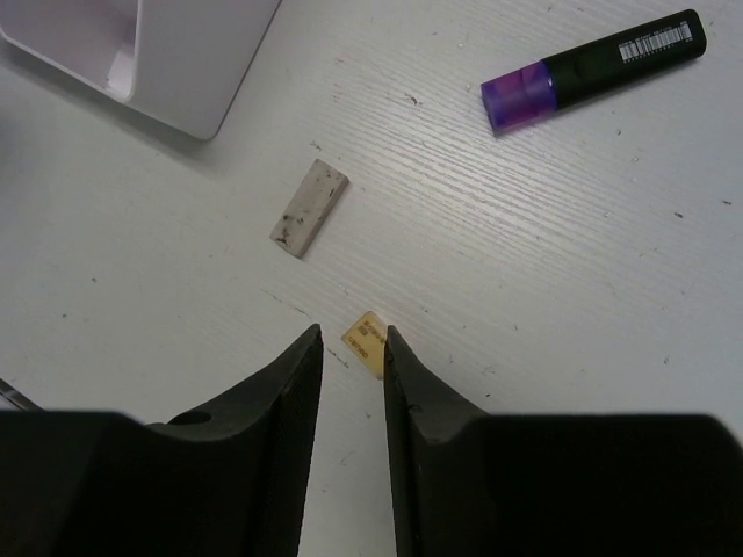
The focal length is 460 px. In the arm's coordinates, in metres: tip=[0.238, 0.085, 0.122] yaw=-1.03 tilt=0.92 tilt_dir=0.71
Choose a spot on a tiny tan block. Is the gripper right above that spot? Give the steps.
Tiny tan block: at (316, 197)
Where the gripper would land: (404, 318)
Offset right in the image: about -0.049 m
Offset up in the image: about 0.068 m
Image right, in the arm's axes = (cos(yaw), sin(yaw)) = (cos(-1.03), sin(-1.03)) = (0.515, -0.857)
Image up, in the arm's axes = (-sin(yaw), cos(yaw)) = (0.857, 0.515)
Move = offset right * image right + offset up * image up = -0.049 * (0.515, -0.857) + 0.068 * (0.857, 0.515) = (0.033, 0.077) m
Goal = tip + move = (0.238, 0.085) + (0.033, 0.077) = (0.271, 0.162) m
Length of the move = sqrt(0.033^2 + 0.077^2) = 0.084 m
Lined up (within 0.02 m)? 0.084 >= 0.02, so no
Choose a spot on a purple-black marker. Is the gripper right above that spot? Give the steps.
Purple-black marker: at (599, 66)
Where the gripper would land: (404, 318)
Offset right in the image: about 0.100 m
Offset up in the image: about 0.127 m
Image right, in the arm's axes = (cos(yaw), sin(yaw)) = (cos(-1.03), sin(-1.03)) = (0.515, -0.857)
Image up, in the arm's axes = (-sin(yaw), cos(yaw)) = (0.857, 0.515)
Move = offset right * image right + offset up * image up = 0.100 * (0.515, -0.857) + 0.127 * (0.857, 0.515) = (0.160, -0.020) m
Goal = tip + move = (0.238, 0.085) + (0.160, -0.020) = (0.398, 0.065) m
Length of the move = sqrt(0.160^2 + (-0.020)^2) = 0.161 m
Lined up (within 0.02 m)? 0.161 >= 0.02, so no
